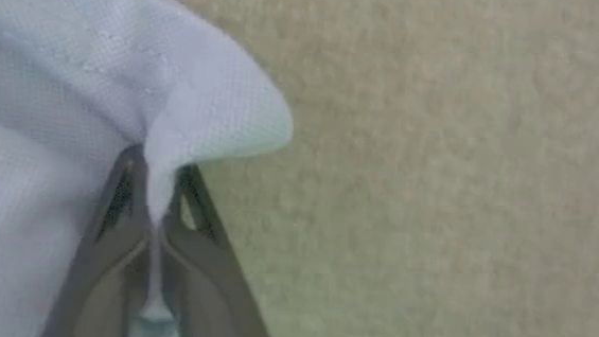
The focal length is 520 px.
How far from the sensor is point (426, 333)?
0.157 m

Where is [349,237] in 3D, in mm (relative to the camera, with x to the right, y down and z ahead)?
(11, 17, 140)

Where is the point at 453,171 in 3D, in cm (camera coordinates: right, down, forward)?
(3.9, 0.0, 15.6)

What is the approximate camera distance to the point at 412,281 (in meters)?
0.153

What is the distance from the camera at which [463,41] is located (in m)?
0.154

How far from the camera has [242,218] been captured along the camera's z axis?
0.124 metres

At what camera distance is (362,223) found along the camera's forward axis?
5.58 inches

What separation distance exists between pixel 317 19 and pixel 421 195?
0.178 ft

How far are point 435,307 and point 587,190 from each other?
67mm

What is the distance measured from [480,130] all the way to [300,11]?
64 mm

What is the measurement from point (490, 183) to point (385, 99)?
4.3 cm

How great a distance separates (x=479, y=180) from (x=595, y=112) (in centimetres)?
5.2

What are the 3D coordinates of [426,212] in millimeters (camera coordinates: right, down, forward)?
(32, 11, 152)

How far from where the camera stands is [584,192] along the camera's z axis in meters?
0.187

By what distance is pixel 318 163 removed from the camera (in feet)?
0.436

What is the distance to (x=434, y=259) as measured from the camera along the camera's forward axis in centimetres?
15.6

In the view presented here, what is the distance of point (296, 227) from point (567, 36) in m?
0.107

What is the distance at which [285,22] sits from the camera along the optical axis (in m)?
0.124
